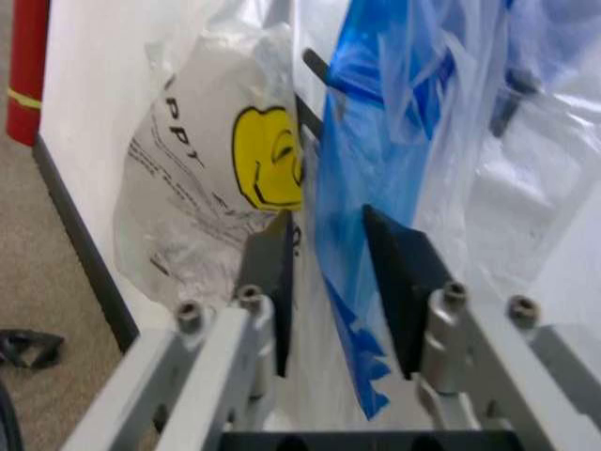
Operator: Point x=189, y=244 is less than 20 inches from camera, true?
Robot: Yes
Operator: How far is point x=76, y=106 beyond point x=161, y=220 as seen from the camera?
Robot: 12.8 inches
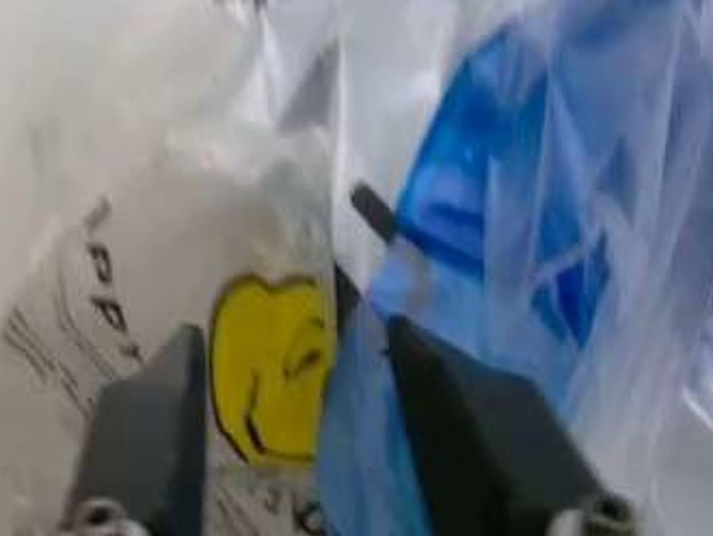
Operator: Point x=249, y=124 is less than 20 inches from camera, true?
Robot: Yes
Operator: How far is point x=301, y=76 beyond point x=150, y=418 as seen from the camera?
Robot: 4.8 inches
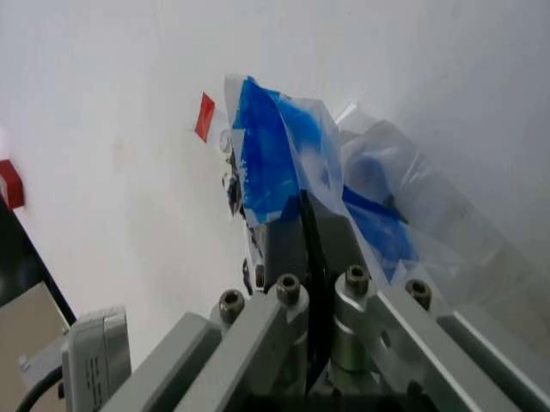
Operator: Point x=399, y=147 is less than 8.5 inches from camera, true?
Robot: No
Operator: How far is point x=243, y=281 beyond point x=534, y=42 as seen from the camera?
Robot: 9.3 inches
